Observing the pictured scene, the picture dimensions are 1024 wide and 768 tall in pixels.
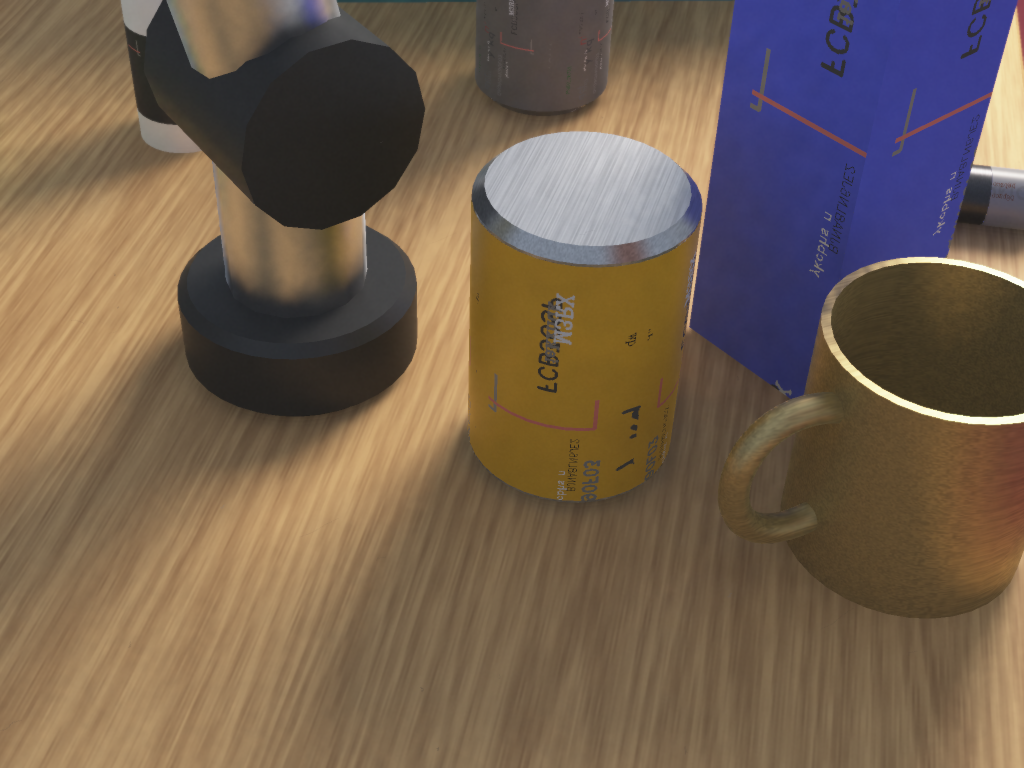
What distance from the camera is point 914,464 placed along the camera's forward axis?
1.448 feet

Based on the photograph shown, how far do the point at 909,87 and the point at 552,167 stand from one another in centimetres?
11.8

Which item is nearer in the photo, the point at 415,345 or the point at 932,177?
the point at 932,177

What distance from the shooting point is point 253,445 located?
53.4 cm

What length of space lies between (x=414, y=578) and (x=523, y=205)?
5.05 inches

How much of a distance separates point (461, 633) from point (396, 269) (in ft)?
0.50

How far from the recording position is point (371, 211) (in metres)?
0.65

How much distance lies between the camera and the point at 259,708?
44.7cm

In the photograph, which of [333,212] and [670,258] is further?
[333,212]

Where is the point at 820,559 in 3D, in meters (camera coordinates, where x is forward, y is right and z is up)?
(0.488, 0.102, -0.058)

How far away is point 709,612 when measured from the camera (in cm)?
48.1

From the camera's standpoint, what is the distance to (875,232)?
51.4 centimetres

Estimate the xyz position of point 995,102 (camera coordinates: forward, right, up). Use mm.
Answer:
(739, 242, 141)

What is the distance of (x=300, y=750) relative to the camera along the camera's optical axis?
436 millimetres

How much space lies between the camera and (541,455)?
1.639ft

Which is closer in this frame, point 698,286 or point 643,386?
point 643,386

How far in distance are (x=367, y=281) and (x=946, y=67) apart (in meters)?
0.22
